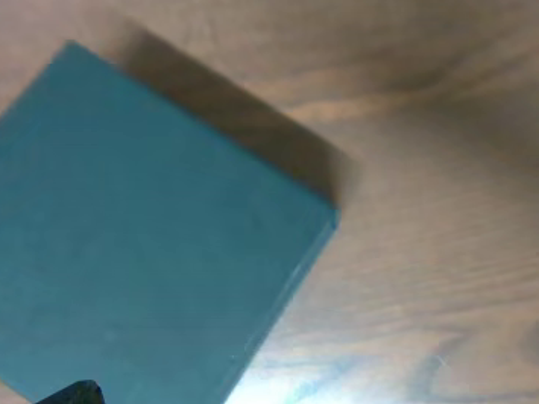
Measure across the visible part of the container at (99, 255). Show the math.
True size: about 18.1 cm
Edges: (7, 385), (192, 117)
Size in the image = sqrt((192 - 7)^2 + (385 - 117)^2) = 326 px
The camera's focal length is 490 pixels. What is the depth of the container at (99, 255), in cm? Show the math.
Distance = focal length * true size / size in the image = 490 * 18.1 / 326 = 27.2 cm
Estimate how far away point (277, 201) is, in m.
0.291
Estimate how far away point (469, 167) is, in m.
0.381
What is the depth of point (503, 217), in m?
0.376
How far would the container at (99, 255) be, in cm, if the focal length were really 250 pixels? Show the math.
Distance = focal length * true size / size in the image = 250 * 18.1 / 326 = 13.9 cm
